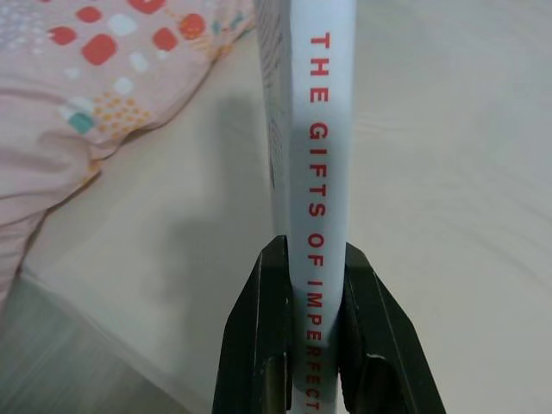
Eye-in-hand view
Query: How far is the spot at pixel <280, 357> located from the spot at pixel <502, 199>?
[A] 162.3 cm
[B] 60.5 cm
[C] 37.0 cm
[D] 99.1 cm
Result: C
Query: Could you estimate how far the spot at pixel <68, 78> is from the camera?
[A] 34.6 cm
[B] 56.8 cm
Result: A
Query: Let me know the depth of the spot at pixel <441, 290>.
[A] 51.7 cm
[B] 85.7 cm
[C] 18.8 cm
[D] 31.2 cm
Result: D
